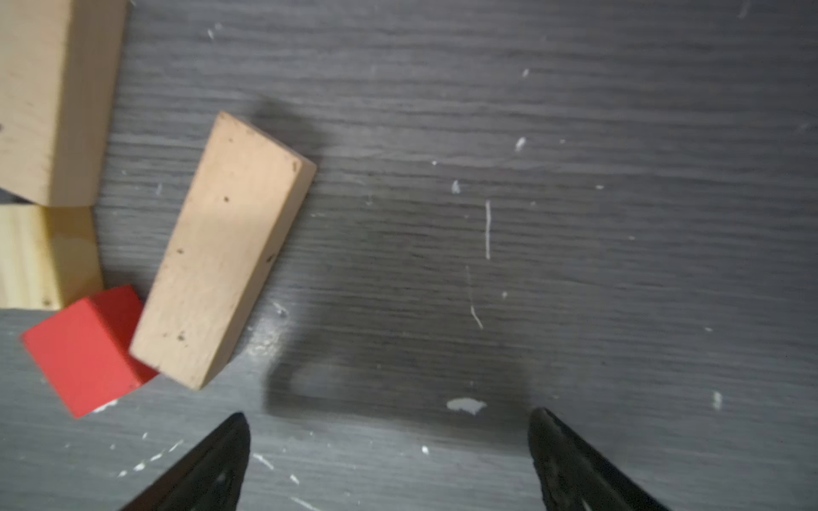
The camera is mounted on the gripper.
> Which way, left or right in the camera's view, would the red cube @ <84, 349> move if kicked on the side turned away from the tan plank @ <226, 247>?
right
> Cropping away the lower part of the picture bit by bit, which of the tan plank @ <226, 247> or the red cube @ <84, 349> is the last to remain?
the tan plank
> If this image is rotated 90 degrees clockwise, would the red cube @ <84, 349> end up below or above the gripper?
above
